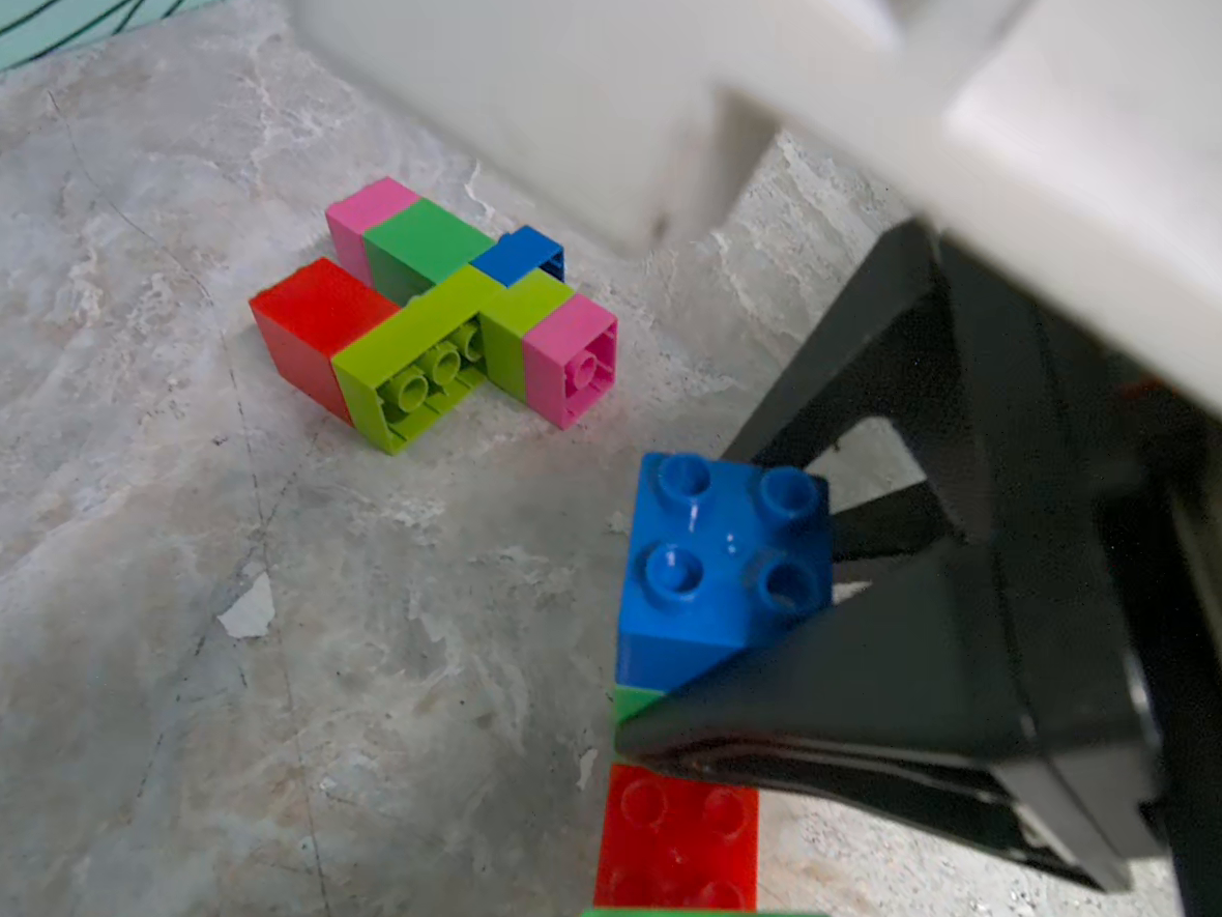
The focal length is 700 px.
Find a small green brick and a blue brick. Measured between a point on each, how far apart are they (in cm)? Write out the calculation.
Small green brick: at (525, 304), depth ≈ 25.7 cm
Blue brick: at (732, 528), depth ≈ 10.8 cm
Offset across the image ≈ 10.7 cm
Depth offset = 25.7 - 10.8 = 14.9 cm
Total distance = √(offset across the image² + depth offset²) = √(10.7² + 14.9²) = 18.3 cm
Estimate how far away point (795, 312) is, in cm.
32.0
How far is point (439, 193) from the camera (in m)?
0.336
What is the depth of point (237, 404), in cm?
25.6
